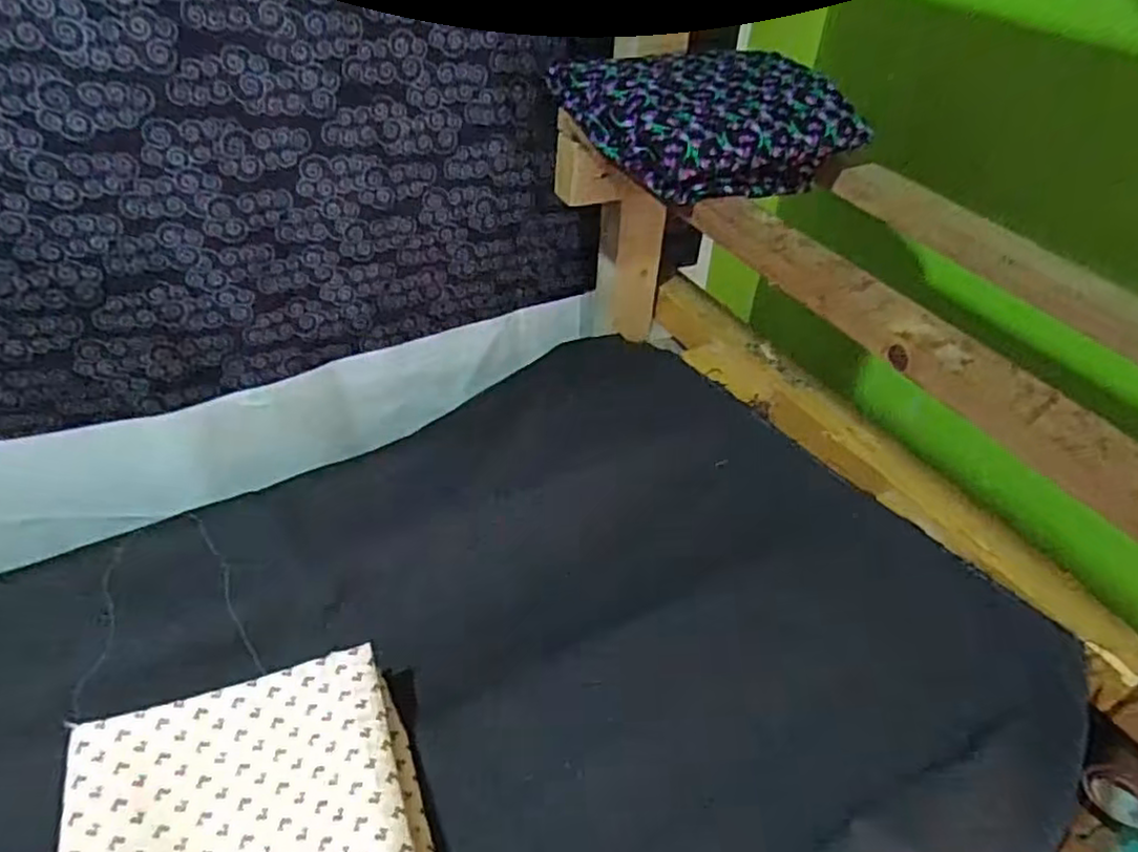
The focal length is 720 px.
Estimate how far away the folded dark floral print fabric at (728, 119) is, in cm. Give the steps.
Endpoints: (586, 139), (863, 119)
True span ≈ 22.3 cm
Span in the image = √((863 - 586)² + (139 - 119)²) = 278 px
Depth = focal length × true span / span in the image = 720 × 22.3 / 278 = 57.8 cm
